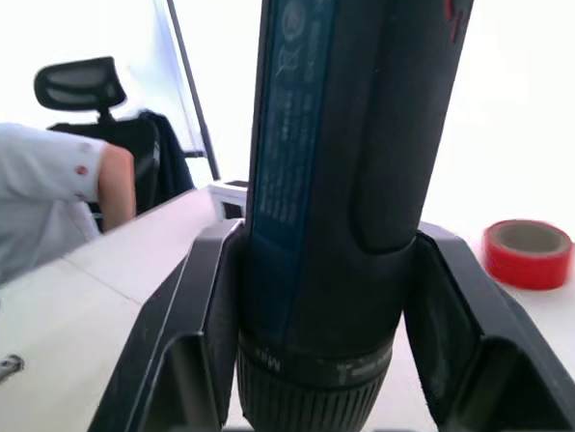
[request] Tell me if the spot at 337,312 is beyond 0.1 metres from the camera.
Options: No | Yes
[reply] No
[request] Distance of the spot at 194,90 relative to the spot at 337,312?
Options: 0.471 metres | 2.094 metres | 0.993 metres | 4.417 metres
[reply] 0.993 metres
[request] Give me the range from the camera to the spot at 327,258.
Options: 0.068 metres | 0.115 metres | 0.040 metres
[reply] 0.068 metres
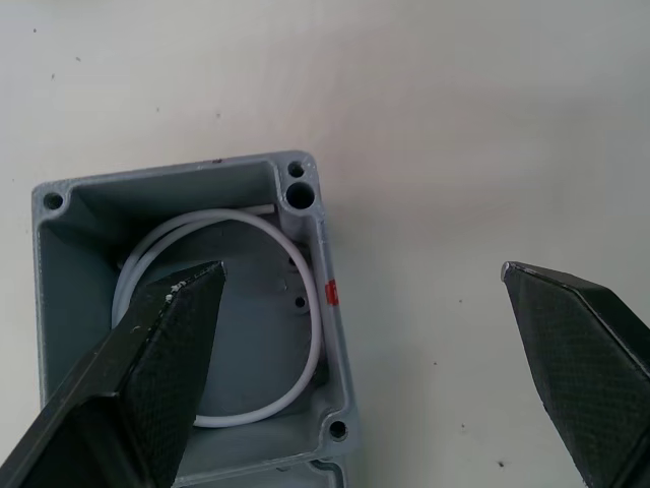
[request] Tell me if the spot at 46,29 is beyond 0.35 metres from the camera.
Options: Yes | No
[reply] No
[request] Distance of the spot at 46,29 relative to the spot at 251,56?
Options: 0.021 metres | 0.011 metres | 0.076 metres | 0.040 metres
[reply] 0.076 metres
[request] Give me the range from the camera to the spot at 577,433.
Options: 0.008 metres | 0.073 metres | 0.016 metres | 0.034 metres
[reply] 0.073 metres
